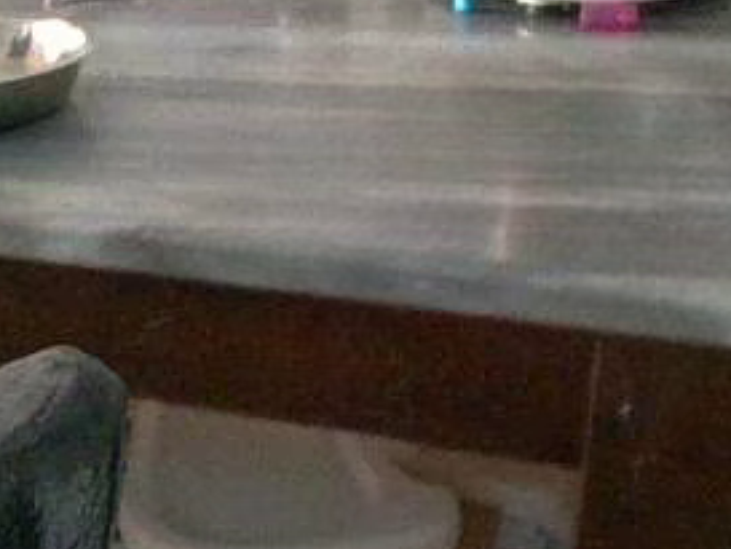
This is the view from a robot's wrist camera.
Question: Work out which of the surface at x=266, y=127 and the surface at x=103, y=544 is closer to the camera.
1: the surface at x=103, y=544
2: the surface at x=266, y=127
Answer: 1

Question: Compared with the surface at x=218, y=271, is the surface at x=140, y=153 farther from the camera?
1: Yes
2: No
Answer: 1

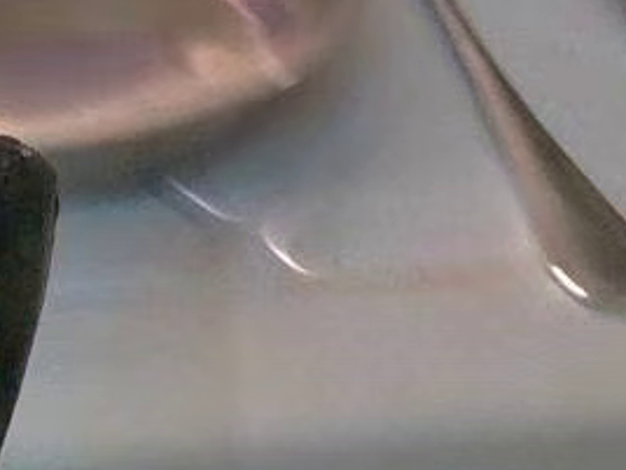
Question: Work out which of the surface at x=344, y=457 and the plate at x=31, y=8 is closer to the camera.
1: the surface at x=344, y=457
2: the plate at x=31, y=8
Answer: 1

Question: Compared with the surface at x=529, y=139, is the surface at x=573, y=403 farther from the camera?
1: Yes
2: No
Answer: 2

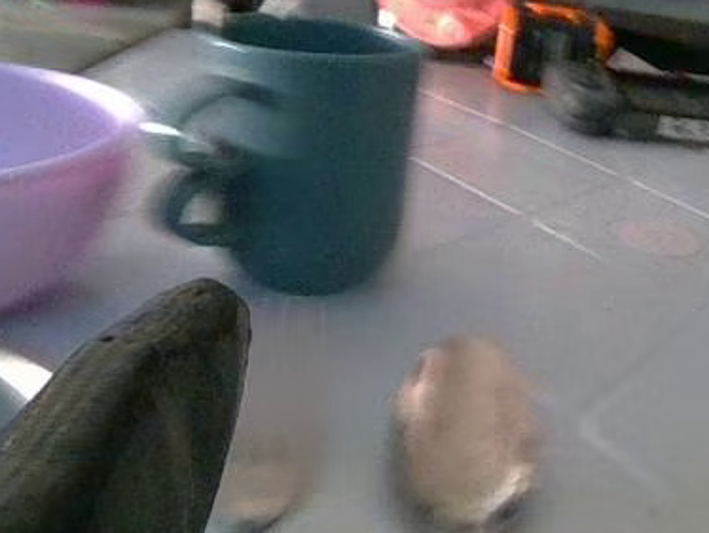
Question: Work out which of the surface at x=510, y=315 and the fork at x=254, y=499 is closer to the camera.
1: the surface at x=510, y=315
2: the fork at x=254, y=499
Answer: 2

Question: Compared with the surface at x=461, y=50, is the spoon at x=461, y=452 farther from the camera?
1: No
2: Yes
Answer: 1

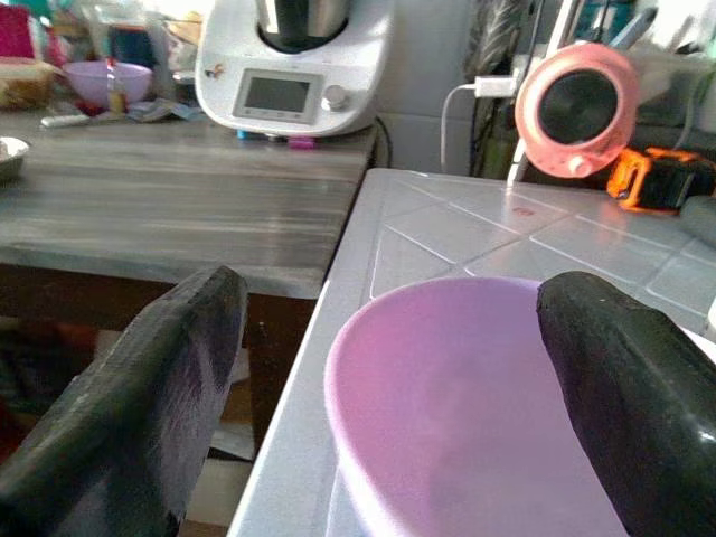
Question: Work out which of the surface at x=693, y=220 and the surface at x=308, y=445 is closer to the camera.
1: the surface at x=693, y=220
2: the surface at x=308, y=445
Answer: 2

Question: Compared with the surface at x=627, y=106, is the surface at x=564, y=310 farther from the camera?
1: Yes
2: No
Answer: 2

